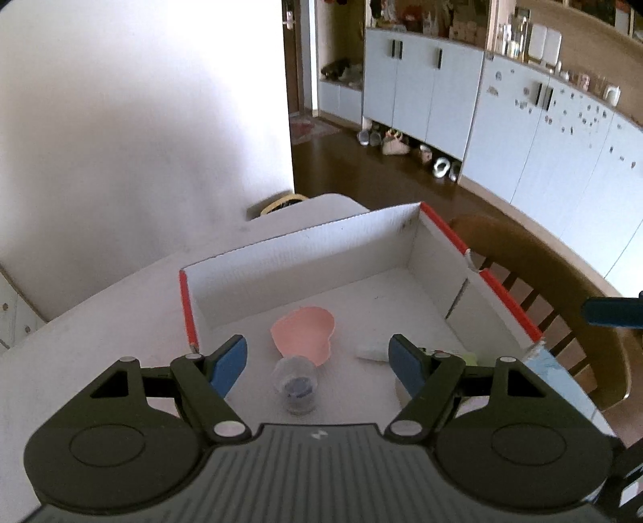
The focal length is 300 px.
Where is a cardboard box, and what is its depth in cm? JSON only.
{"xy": [392, 271], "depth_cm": 39.6}
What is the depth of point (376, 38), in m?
1.719
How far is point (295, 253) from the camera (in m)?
0.311
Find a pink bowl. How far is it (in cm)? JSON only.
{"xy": [304, 331], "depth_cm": 31.6}
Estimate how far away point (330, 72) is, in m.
2.372
